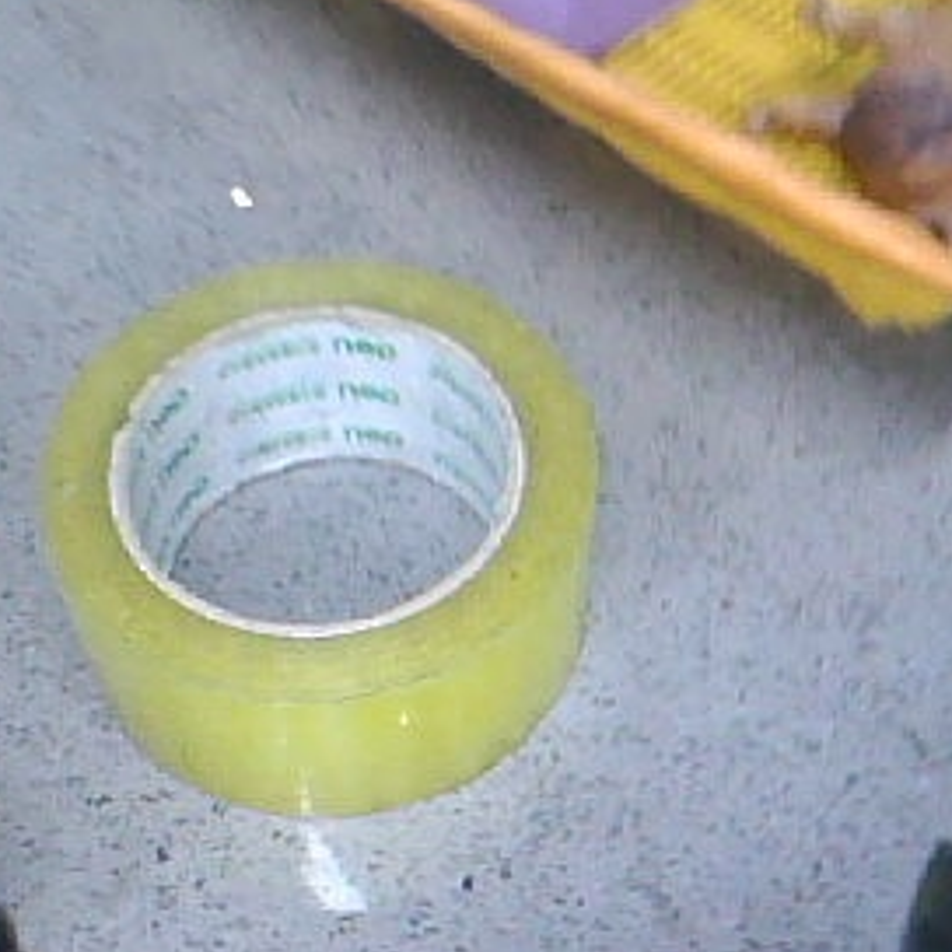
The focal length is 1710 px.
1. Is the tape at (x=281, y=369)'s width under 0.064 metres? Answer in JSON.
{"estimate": false}
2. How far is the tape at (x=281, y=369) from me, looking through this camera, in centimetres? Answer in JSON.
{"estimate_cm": 37.0}
